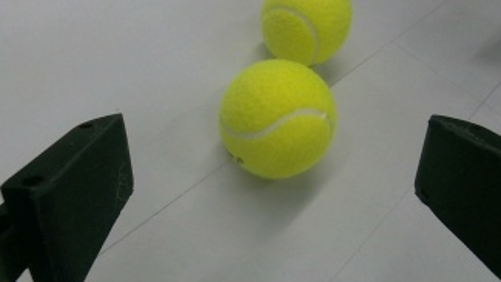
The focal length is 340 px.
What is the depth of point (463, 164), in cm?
8.0
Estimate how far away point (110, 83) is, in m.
0.231
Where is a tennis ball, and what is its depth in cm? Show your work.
Location: (276, 110)
Edge pixels: (277, 60), (277, 177)
Size in pixels = 177 - 60 = 117 px
Real size ≈ 6.1 cm
Depth = focal length · real size / size in pixels = 340 · 6.1 / 117 = 17.7 cm
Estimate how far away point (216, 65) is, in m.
0.255
